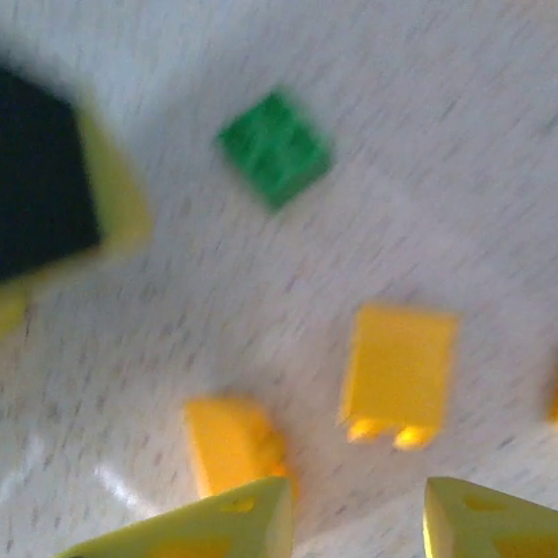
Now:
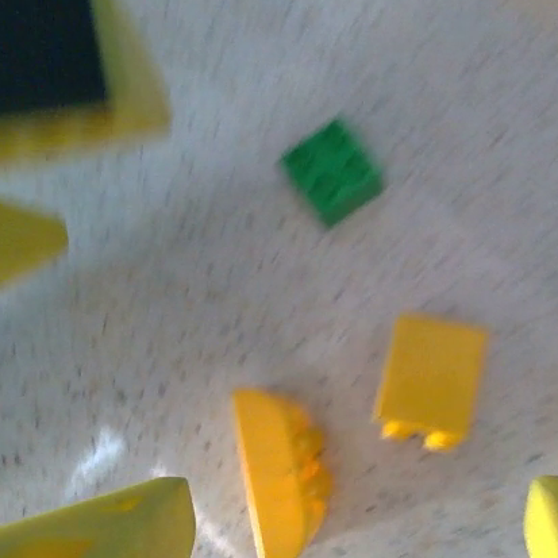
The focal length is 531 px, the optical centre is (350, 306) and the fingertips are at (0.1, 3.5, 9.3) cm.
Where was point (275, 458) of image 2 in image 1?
[236, 466]
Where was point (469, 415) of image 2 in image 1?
[438, 405]
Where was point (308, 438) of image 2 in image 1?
[270, 443]
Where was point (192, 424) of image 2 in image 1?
[139, 437]
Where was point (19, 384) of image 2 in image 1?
out of view
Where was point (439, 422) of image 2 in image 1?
[408, 415]
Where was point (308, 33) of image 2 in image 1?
out of view
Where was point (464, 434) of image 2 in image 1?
[433, 425]
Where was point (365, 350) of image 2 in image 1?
[324, 341]
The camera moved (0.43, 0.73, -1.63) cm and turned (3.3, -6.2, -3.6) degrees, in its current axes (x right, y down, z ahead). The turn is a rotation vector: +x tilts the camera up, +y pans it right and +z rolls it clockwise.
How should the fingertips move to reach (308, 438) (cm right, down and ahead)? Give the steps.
Same point in image 1: (270, 443)
Lens distortion: small
With the camera's turn undone = (270, 443) rotated by (-3.3, 6.2, 3.6) degrees = (318, 471)
Disparity in y = 471 - 438 = 33 px
Pixels from centre = 471 - 306 = 165 px
Depth = (focal length × move down - pixels from centre × move ahead) / disparity = (531 × 0.73 - 165 × (-1.63)) / 33 = (387.63 - (-268.95)) / 33 = 656.58 / 33 = 19.9 cm
Right of the camera = (x - centre x) × depth / focal length = (308 - 350) × 19.9 / 531 = -1.6 cm
Down from the camera = (y - centre y) × depth / focal length = (438 - 306) × 19.9 / 531 = 4.9 cm
Offset = (right, down, depth) - fingertips = (-1.6, 4.9, 19.9) - (0.1, 3.5, 9.3) = (-1.7, 1.4, 10.6) cm
Between the fingers? no
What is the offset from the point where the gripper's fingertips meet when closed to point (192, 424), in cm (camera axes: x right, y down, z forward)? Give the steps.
Same point in image 1: (139, 437)
Lens distortion: small
With the camera's turn undone = (139, 437) rotated by (-3.3, 6.2, 3.6) degrees = (192, 453)
Disparity in y = 453 - 424 = 29 px
Pixels from centre = 453 - 306 = 147 px
Depth = (focal length × move down - pixels from centre × move ahead) / disparity = (531 × 0.73 - 147 × (-1.63)) / 29 = (387.63 - (-239.61)) / 29 = 627.24 / 29 = 21.6 cm
Right of the camera = (x - centre x) × depth / focal length = (192 - 350) × 21.6 / 531 = -6.4 cm
Down from the camera = (y - centre y) × depth / focal length = (424 - 306) × 21.6 / 531 = 4.8 cm
Offset = (right, down, depth) - fingertips = (-6.4, 4.8, 21.6) - (0.1, 3.5, 9.3) = (-6.5, 1.3, 12.3) cm
Between the fingers? no
